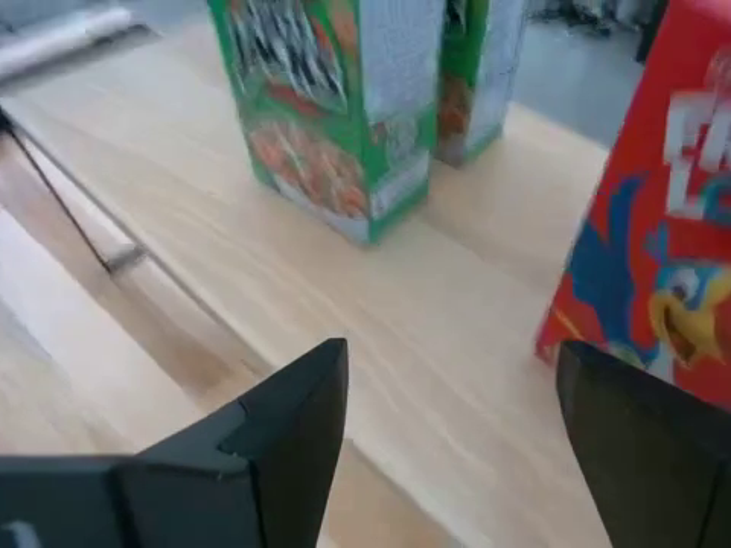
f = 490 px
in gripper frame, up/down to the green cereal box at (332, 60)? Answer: That's 6.5 cm up, gripper frame.
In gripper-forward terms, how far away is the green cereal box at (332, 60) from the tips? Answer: 6.7 cm more.
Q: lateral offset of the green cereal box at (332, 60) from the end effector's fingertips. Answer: 3.3 cm to the left.
